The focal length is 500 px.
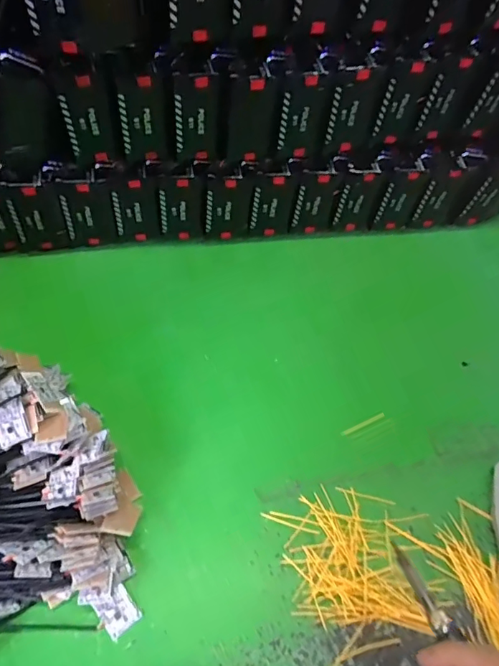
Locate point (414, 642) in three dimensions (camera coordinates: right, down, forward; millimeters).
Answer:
(124, 232, 372)

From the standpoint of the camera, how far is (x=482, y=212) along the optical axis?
0.696m

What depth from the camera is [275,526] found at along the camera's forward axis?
1.392 feet

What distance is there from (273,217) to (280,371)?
0.217 meters

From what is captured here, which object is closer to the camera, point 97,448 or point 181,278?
point 97,448

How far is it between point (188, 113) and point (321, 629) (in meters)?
0.477

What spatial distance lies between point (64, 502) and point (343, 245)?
46.3cm

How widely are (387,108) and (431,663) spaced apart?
1.691ft

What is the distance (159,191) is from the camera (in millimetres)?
581

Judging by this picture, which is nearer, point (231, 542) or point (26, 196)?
point (231, 542)

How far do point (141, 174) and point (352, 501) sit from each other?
409mm

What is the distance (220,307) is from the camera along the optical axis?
0.631 meters

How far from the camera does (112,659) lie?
0.355 meters

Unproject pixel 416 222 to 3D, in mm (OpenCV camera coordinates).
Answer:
(235, -155, 695)

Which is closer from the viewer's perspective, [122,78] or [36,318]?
[122,78]

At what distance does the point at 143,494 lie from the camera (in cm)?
43.4

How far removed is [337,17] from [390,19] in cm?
5.5

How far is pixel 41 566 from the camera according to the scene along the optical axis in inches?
14.58

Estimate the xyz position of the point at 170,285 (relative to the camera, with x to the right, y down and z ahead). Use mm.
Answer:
(-107, -64, 669)

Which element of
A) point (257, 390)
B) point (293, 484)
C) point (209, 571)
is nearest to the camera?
point (209, 571)

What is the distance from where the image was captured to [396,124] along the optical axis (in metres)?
0.570

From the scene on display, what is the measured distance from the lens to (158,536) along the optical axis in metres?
0.414

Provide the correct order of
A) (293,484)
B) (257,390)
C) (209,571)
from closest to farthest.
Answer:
(209,571) → (293,484) → (257,390)
